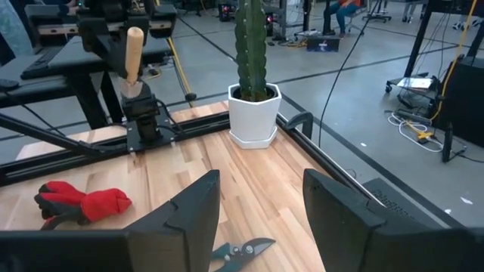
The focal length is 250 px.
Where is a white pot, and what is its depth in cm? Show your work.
Location: (252, 114)
Edges: (229, 115), (276, 115)
Apparent size = 276 - 229 = 47 px
Real size ~ 11.8 cm
Distance = focal length * real size / apparent size = 250 * 11.8 / 47 = 62.8 cm
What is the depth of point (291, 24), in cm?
497.8
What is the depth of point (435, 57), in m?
3.378
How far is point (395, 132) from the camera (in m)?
2.126
